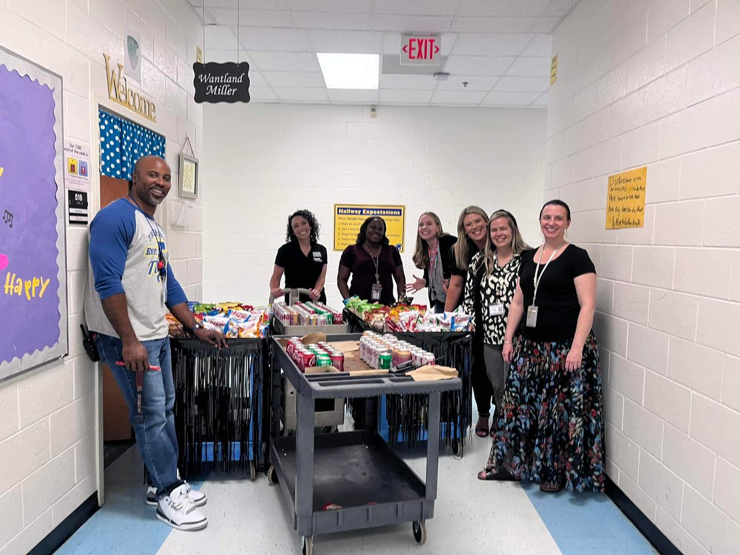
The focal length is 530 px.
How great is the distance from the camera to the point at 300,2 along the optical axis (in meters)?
3.65

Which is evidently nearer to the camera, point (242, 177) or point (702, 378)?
point (702, 378)

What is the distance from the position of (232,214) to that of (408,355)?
4.58 m

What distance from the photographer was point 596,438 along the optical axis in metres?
2.81

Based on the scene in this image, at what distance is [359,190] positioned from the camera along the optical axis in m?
6.39

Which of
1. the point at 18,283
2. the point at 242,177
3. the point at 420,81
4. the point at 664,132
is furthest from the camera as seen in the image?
the point at 242,177

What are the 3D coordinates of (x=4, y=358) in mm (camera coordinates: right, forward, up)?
(-1313, 1902, -291)

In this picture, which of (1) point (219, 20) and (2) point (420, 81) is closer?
(1) point (219, 20)

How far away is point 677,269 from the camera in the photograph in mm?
2318

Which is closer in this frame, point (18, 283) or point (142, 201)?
point (18, 283)

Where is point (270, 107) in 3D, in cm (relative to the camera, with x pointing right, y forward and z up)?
(-118, 626, 201)

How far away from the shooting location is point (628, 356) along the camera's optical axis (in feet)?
8.96

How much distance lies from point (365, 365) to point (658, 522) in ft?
4.98

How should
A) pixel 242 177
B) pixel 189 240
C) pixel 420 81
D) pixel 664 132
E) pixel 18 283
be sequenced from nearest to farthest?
1. pixel 18 283
2. pixel 664 132
3. pixel 189 240
4. pixel 420 81
5. pixel 242 177

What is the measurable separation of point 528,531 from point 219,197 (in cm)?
512

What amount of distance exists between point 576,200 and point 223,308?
7.65ft

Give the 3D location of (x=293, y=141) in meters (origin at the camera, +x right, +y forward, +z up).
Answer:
(-0.91, 6.30, 1.62)

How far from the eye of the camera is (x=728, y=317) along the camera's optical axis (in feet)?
6.54

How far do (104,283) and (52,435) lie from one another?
0.69 m

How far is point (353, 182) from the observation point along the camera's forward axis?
6.37m

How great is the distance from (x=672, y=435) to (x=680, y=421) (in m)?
0.09

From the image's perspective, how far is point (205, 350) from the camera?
2.79 meters

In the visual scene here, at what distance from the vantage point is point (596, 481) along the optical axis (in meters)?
2.84
